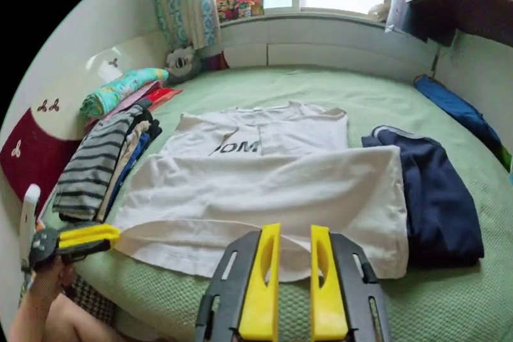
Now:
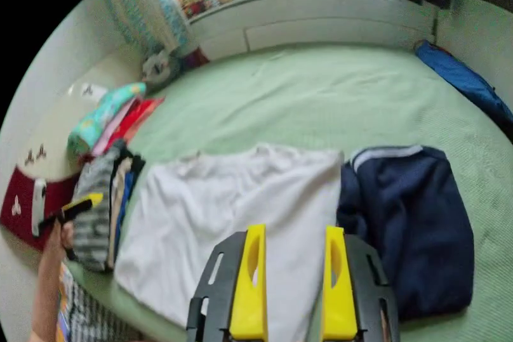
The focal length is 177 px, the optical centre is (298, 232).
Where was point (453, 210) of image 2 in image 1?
[453, 181]
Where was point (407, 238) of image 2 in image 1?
[422, 190]
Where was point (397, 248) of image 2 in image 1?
[417, 189]
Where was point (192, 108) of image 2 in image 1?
[211, 98]
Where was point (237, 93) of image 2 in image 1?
[256, 92]
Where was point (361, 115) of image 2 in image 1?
[369, 117]
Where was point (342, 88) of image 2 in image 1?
[351, 100]
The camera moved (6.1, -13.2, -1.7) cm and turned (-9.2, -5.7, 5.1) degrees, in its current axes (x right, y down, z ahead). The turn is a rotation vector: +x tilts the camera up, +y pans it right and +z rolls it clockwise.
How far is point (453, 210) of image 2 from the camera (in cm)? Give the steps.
Match in image 1: (453, 181)
Lens distortion: too large to triangulate
Depth ≈ 22.8 cm
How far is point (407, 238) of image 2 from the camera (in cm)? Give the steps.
Match in image 1: (422, 190)
Lens distortion: too large to triangulate
Depth ≈ 22.5 cm
